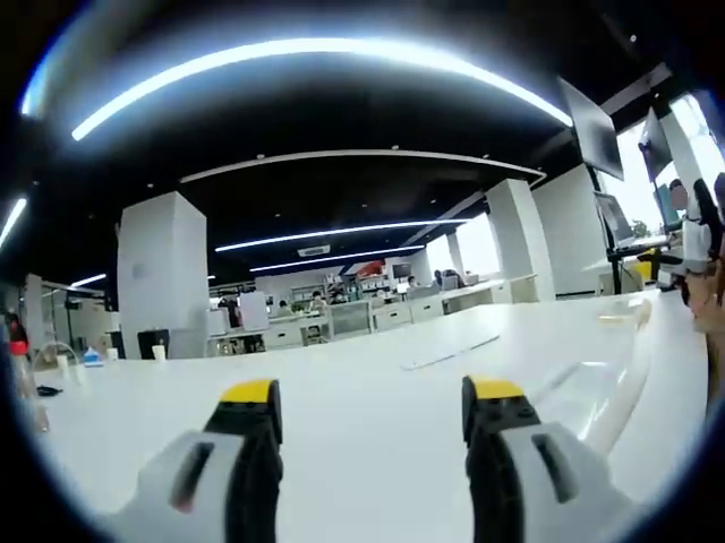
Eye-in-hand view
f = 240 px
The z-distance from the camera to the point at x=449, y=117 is 2.33 m.
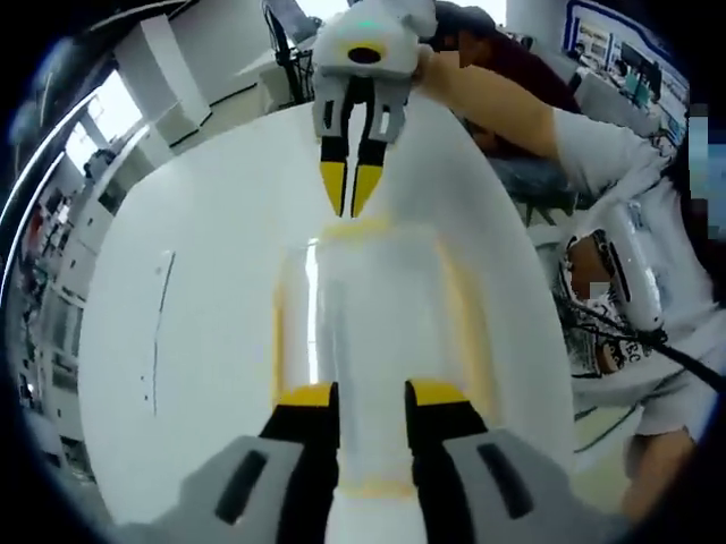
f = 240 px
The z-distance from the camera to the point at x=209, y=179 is 0.42 m.
